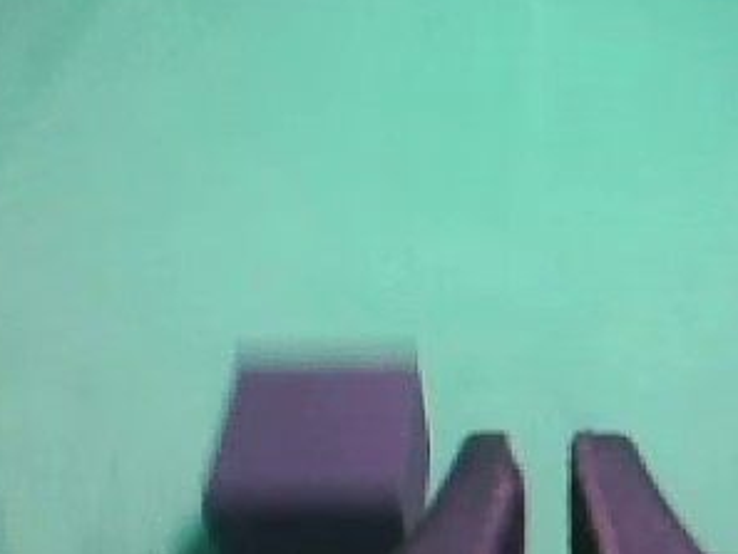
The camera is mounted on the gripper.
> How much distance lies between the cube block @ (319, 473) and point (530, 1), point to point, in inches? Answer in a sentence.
The 3D distance between the cube block @ (319, 473) and point (530, 1) comes to 13.8 in.
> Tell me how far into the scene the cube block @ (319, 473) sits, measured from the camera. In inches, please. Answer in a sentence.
Seen from the camera, the cube block @ (319, 473) lies at a depth of 13.6 in.
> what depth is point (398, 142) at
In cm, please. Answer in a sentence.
The z-distance from the camera to point (398, 142) is 54.6 cm.
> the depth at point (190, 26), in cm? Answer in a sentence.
Point (190, 26) appears at a camera distance of 64.0 cm.
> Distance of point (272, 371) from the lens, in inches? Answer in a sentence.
Point (272, 371) has a depth from the camera of 14.9 in.
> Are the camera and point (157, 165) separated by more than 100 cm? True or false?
false
